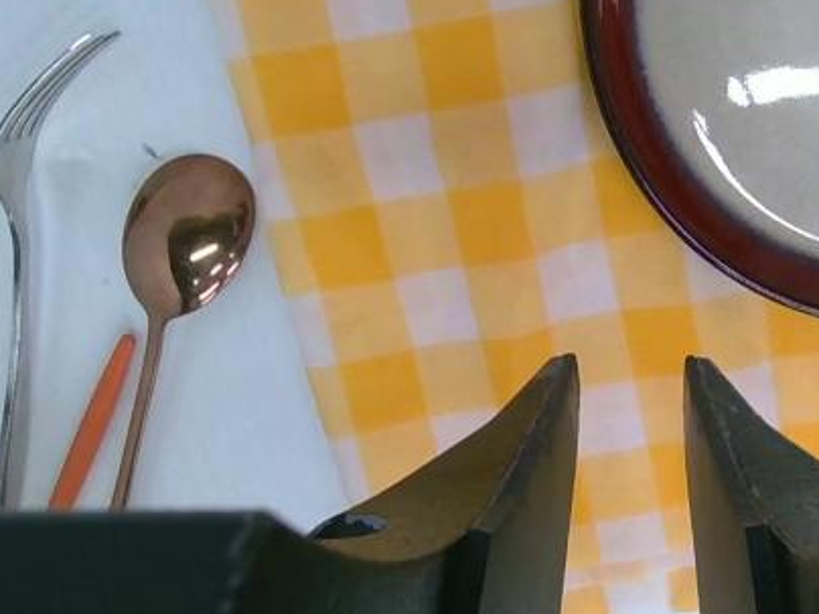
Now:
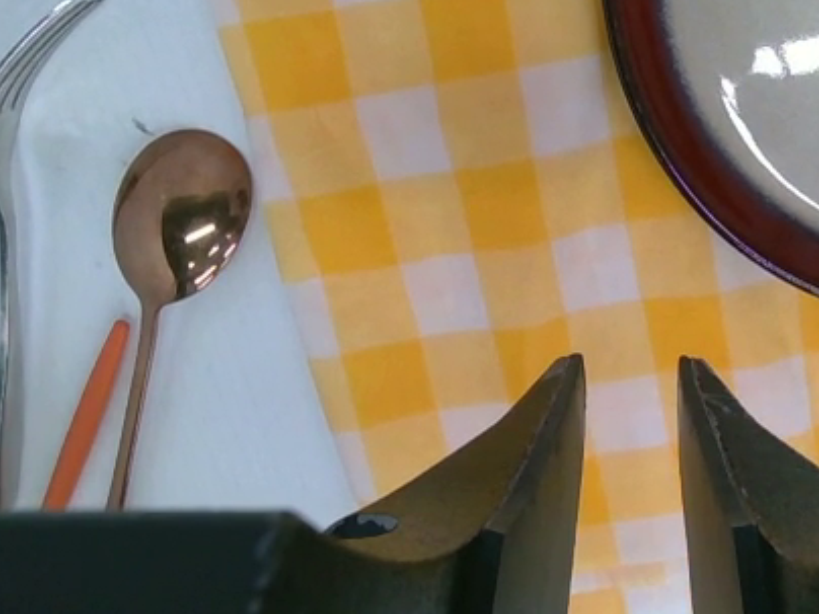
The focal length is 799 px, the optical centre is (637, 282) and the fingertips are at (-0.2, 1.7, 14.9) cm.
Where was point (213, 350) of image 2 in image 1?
[215, 362]
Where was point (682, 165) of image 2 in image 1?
[656, 184]
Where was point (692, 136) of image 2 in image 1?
[665, 158]
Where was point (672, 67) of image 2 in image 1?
[646, 95]
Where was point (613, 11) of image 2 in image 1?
[592, 43]
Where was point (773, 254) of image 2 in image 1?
[742, 266]
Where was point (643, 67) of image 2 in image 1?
[620, 94]
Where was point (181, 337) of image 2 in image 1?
[185, 350]
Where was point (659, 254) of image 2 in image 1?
[636, 268]
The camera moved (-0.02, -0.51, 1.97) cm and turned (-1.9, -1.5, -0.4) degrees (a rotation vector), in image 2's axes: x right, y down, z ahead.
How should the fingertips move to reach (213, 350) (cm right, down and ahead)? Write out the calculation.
Match in image 1: (215, 362)
Lens distortion: small
With the camera's turn undone = (215, 362) rotated by (1.9, 1.5, 0.4) degrees = (242, 332)
Disparity in x = 242 - 213 = 29 px
Pixels from centre = 242 - 637 = -395 px
Depth = (focal length · move right - pixels from centre · move ahead) / disparity = (799 · (-0.02) - (-395) · 1.97) / 29 = (-15.98 - (-778.15)) / 29 = 762.17 / 29 = 26.3 cm
Right of the camera ≈ -14.1 cm
Down from the camera ≈ 2.3 cm
Offset = (right, down, depth) - fingertips = (-14.1, 2.3, 26.3) - (-0.2, 1.7, 14.9) = (-13.9, 0.6, 11.4) cm
Is that point where the fingertips would close? no
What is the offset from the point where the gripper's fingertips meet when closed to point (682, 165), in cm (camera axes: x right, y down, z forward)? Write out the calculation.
Match in image 1: (656, 184)
Lens distortion: small
With the camera's turn undone = (656, 184) rotated by (1.9, 1.5, 0.4) degrees = (678, 157)
Disparity in y = 157 - 165 = -8 px, too small to triangulate
Estimated depth ≈ 22.4 cm
Right of the camera = (x - centre x) · depth / focal length = (682 - 637) · 22.4 / 799 = 1.3 cm
Down from the camera = (y - centre y) · depth / focal length = (165 - 282) · 22.4 / 799 = -3.3 cm
Offset = (right, down, depth) - fingertips = (1.3, -3.3, 22.4) - (-0.2, 1.7, 14.9) = (1.5, -5.0, 7.5) cm
Is that point where the fingertips would close? no
